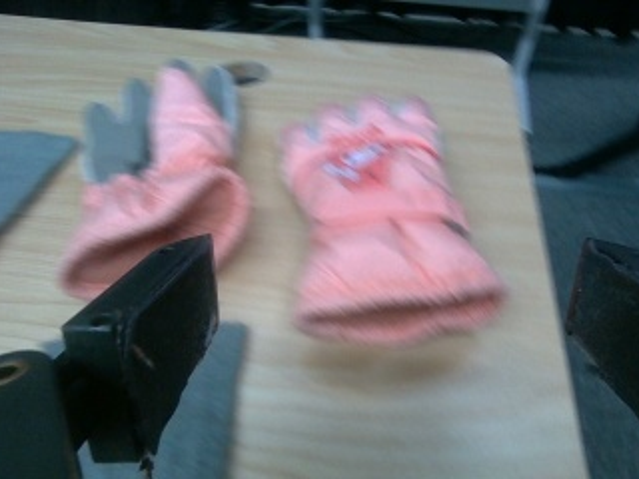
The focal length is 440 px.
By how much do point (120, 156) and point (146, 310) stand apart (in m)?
0.235

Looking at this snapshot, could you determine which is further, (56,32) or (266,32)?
(266,32)

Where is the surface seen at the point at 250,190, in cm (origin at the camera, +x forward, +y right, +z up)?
(29.9, -4.6, 3.3)

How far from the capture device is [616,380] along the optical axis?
7.6 centimetres

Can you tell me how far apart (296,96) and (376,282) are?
0.811ft

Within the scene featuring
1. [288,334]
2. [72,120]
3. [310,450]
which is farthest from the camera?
[72,120]

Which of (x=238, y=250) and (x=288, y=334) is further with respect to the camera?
(x=238, y=250)

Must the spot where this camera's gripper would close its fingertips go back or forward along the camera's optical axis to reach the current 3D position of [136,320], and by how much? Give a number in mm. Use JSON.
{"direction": "back", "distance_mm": 47}

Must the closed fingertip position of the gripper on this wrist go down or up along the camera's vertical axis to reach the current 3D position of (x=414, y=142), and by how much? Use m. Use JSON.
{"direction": "up", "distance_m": 0.063}

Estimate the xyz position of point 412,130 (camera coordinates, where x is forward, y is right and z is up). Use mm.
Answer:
(256, 56, 65)

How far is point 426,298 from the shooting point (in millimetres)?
181

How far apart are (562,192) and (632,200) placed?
189 millimetres

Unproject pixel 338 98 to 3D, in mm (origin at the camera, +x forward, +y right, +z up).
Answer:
(377, 17, 122)

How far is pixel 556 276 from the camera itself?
0.974 metres

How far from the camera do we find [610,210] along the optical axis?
3.624 ft

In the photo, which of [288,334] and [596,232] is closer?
[288,334]

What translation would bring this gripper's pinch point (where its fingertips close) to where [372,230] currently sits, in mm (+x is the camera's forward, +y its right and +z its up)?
(89, 8, 11)

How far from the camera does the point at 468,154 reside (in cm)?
31.9

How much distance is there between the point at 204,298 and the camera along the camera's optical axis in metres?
0.090

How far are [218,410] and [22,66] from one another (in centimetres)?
41.4

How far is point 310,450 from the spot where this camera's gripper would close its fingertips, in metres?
0.114

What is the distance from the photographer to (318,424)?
7.59 inches

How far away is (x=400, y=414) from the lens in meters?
0.194

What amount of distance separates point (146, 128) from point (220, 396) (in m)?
0.186

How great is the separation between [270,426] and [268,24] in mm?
1882

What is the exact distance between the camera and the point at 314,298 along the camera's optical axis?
19.0cm

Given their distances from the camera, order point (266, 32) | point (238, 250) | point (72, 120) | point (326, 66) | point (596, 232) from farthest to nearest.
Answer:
point (266, 32), point (596, 232), point (326, 66), point (72, 120), point (238, 250)
